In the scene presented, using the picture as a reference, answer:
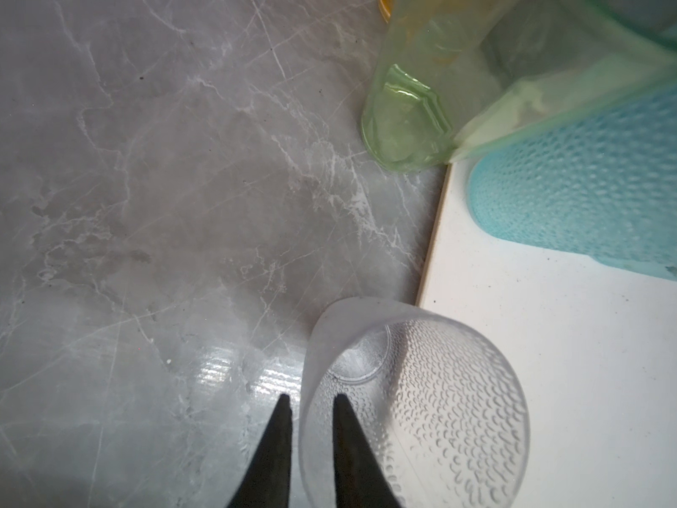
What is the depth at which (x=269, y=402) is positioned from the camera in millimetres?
183

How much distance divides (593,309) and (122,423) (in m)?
0.32

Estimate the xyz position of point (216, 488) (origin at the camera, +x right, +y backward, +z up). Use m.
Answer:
(-0.079, -0.179, -0.141)

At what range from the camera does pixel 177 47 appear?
0.547 feet

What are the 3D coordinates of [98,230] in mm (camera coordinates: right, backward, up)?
(-148, -162, 14)

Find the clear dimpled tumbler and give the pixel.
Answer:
(436, 418)

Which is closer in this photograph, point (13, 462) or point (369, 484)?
point (369, 484)

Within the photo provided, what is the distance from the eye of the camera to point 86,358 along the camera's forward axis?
0.536 ft

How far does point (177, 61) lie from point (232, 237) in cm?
10.8

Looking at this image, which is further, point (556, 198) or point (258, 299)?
point (258, 299)

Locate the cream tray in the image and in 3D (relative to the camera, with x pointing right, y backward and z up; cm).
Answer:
(576, 374), at (16.4, -21.5, -7.8)

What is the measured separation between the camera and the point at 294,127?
0.593ft

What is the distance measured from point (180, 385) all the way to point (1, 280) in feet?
0.40

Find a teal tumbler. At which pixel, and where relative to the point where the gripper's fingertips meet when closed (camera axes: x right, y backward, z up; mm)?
(599, 198), offset (101, -14, 68)

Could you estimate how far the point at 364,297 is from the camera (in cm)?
18.8

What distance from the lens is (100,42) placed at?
159 millimetres

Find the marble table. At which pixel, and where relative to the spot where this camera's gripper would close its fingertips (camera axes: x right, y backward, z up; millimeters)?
[93,220], offset (-141, -67, 68)

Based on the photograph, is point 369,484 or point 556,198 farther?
point 556,198

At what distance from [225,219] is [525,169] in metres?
0.16

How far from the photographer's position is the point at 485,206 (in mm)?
179

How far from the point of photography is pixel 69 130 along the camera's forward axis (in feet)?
0.52
